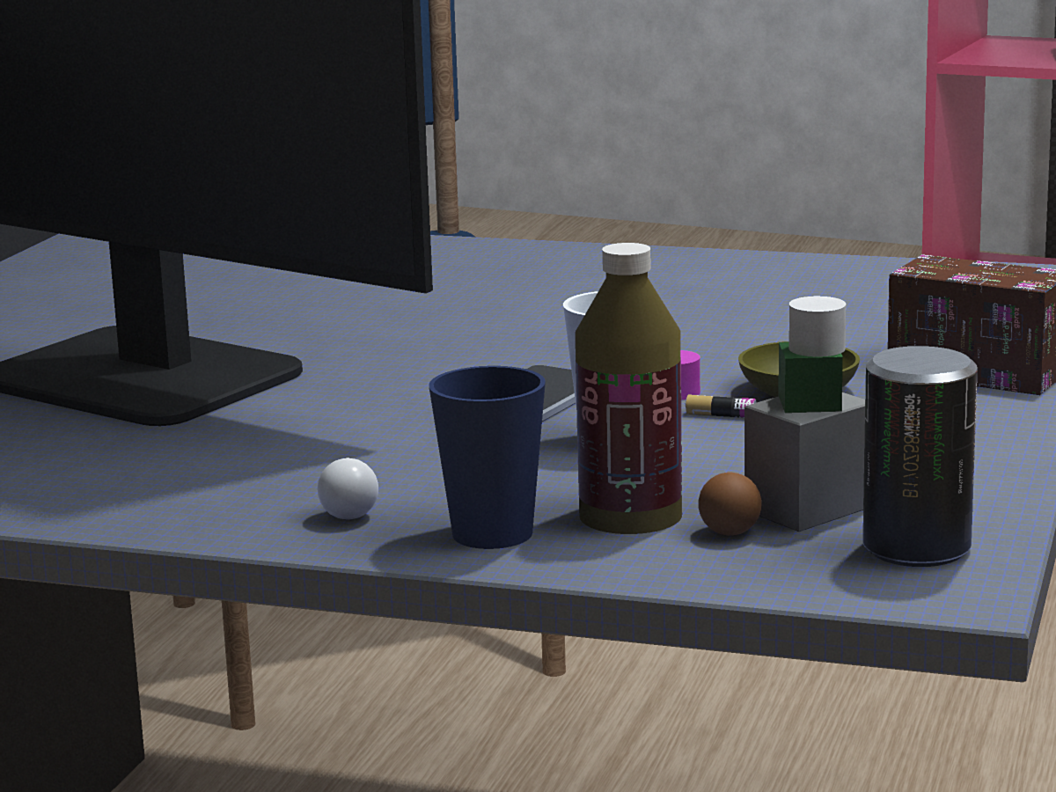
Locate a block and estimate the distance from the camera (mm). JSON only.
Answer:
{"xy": [810, 382], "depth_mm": 1402}

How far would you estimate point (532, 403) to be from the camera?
137.4 centimetres

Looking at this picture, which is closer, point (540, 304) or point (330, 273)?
point (330, 273)

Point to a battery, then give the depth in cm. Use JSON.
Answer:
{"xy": [717, 406], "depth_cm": 162.6}

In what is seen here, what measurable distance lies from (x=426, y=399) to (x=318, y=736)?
3.113 ft

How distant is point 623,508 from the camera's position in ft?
4.628

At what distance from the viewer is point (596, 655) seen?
2.730 meters

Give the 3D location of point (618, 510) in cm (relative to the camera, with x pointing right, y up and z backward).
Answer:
(5.7, -7.3, -141.2)

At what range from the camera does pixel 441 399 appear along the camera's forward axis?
4.499ft

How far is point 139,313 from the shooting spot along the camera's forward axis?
1.754 m

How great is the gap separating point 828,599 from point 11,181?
812 mm

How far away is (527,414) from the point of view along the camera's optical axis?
1.373 metres

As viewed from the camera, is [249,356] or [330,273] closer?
[330,273]

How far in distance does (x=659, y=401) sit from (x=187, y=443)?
0.393 m

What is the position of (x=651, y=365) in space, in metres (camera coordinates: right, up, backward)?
(0.077, 0.019, -1.384)

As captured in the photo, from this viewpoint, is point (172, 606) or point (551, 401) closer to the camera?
point (551, 401)

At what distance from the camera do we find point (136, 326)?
1.760 meters

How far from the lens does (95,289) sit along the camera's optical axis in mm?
2028

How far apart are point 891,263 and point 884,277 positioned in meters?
0.050
